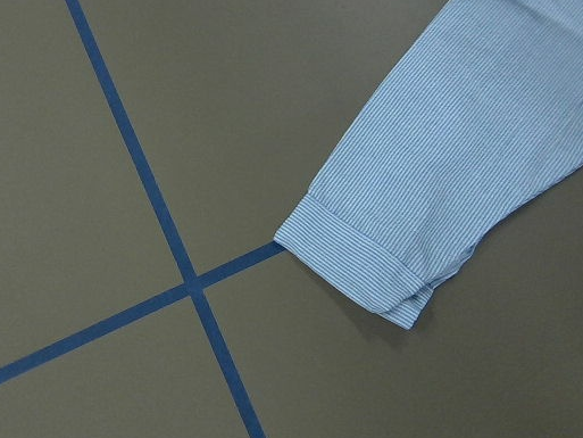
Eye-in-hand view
[request] Let me know whether the cuff @ (332, 248) exceeds 58 mm in width. True or false?
[reply] false
[request] what length is the cuff @ (332, 248)
Measure in mm.
[reply] 114 mm
